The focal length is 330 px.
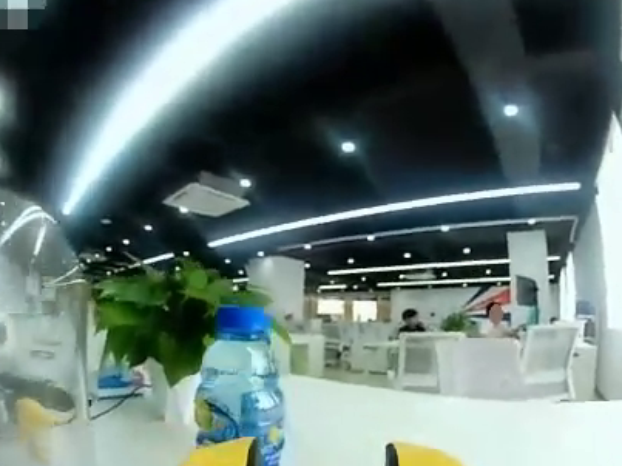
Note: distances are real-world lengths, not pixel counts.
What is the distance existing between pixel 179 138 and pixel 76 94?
124.7 cm

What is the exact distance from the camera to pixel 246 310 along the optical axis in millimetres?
227

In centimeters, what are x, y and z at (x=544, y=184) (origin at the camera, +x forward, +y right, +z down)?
(328.4, 284.7, -73.1)

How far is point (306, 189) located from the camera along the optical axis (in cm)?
406.5

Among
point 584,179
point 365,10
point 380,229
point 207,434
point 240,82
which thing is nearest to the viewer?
point 207,434

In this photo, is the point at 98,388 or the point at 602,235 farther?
the point at 602,235

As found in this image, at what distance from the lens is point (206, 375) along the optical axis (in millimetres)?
211

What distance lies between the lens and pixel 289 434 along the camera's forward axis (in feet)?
1.701

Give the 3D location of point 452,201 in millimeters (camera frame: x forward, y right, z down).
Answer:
(3902, 1797, -452)

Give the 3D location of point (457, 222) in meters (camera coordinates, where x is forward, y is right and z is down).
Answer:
(4.651, 2.224, -0.210)

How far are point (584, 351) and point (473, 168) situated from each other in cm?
229.3

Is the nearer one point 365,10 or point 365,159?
point 365,10

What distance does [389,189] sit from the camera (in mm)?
3940

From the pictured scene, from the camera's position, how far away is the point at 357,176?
3764 millimetres

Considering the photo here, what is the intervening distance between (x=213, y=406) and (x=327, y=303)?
527.4 centimetres

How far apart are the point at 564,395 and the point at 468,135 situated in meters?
2.475

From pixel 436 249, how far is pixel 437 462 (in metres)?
5.823

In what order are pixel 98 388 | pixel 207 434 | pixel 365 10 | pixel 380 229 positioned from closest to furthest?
pixel 207 434 < pixel 98 388 < pixel 365 10 < pixel 380 229

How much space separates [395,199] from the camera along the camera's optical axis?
4.134 meters

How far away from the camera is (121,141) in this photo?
3.013m

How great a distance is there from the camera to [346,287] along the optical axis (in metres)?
5.377

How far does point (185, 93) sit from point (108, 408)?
2727 millimetres

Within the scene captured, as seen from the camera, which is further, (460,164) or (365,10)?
(460,164)
